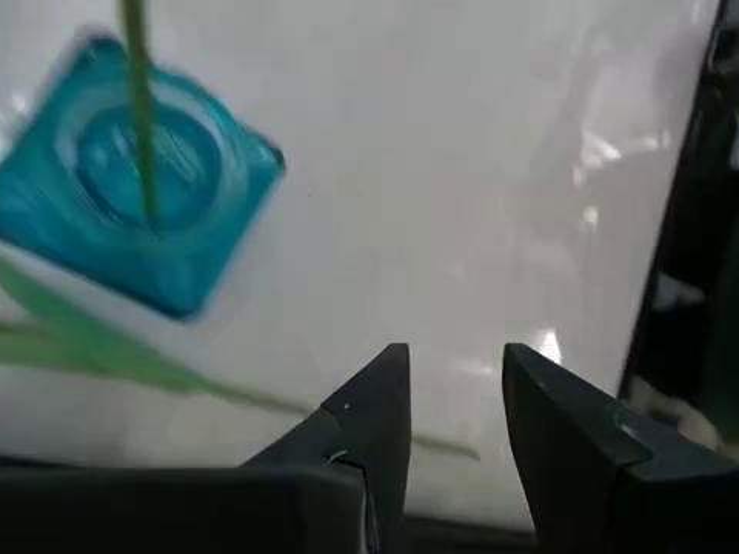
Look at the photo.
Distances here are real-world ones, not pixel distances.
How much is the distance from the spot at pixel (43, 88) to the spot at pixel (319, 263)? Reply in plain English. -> The vector from the spot at pixel (43, 88) to the spot at pixel (319, 263) has a length of 14.1 cm.
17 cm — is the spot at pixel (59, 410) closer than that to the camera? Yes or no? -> No
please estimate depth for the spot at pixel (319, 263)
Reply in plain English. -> Along the camera's viewing axis, the spot at pixel (319, 263) is 27.3 cm out.
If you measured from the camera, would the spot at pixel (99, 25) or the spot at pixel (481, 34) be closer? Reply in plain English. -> Comparing the spot at pixel (99, 25) and the spot at pixel (481, 34), the smaller distance from the camera belongs to the spot at pixel (99, 25).
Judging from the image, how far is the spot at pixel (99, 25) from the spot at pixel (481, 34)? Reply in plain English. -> The real-world distance between the spot at pixel (99, 25) and the spot at pixel (481, 34) is approximately 21.3 cm.
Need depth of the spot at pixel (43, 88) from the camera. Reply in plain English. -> The camera is separated from the spot at pixel (43, 88) by 21.8 cm.
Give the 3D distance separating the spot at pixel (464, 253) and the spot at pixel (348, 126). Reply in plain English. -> The real-world distance between the spot at pixel (464, 253) and the spot at pixel (348, 126) is approximately 10.5 cm.
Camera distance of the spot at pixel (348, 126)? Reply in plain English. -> The spot at pixel (348, 126) sits 27.7 cm from the camera.
